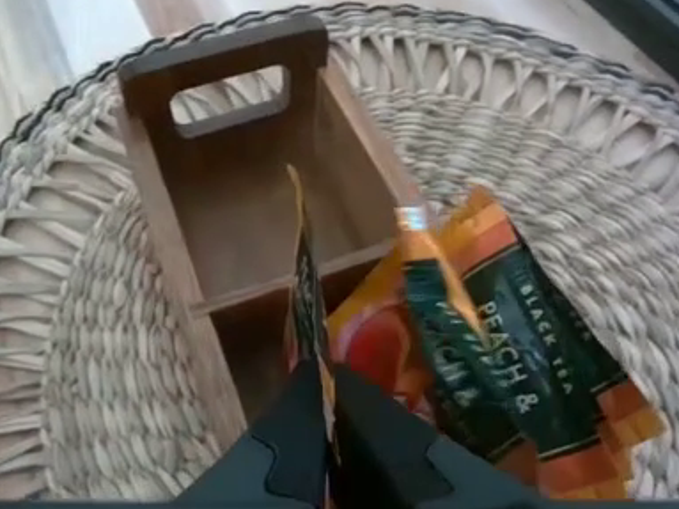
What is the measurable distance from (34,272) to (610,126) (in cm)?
25.2

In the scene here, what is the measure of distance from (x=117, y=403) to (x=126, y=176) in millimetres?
98

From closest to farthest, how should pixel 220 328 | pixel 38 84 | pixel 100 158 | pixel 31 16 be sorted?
pixel 220 328
pixel 100 158
pixel 38 84
pixel 31 16

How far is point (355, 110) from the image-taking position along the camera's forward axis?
19.6cm

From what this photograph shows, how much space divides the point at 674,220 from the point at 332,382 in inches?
8.12

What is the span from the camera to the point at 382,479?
0.225ft

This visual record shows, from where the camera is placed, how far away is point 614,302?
22.3 centimetres

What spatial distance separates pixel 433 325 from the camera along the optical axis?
13.0cm

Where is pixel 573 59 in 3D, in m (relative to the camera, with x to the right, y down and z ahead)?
(0.112, -0.094, 0.298)

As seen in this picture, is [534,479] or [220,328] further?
[220,328]

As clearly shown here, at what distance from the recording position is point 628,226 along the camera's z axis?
0.244m

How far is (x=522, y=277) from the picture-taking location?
0.138m

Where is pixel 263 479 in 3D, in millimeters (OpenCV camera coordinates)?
(-8, 25, 61)

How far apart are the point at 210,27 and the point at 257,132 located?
0.108 meters

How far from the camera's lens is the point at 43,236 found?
0.703 ft

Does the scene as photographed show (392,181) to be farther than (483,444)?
Yes

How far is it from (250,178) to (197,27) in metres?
0.115

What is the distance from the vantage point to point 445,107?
272 mm

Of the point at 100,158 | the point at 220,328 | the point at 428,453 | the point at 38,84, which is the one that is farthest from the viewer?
the point at 38,84

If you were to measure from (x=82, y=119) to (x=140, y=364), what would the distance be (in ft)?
0.399

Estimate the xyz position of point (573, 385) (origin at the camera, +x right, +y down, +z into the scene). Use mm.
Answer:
(49, 28, 127)

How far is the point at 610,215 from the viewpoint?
247 mm
